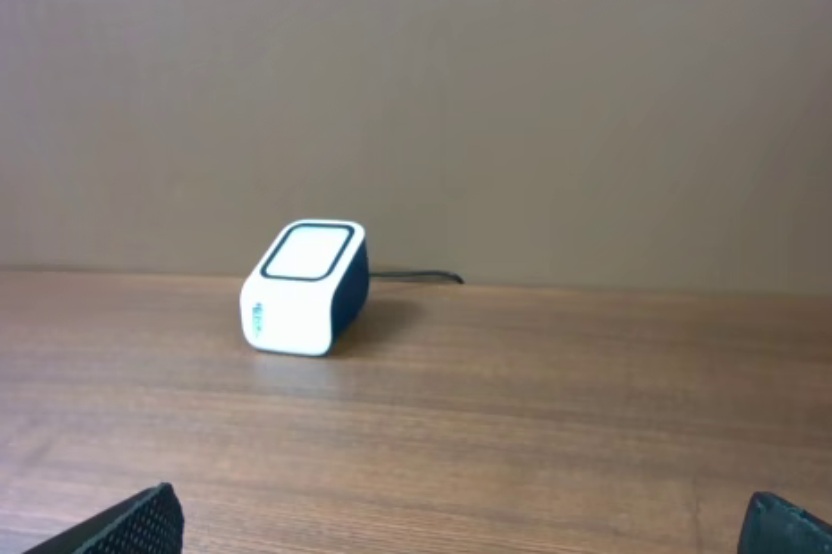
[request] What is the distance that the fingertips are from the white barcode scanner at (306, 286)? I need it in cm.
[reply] approx. 42.9 cm
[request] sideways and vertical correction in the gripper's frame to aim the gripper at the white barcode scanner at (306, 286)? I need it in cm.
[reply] 13.6 cm to the left, 12.2 cm down
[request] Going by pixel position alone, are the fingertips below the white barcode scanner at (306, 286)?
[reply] yes
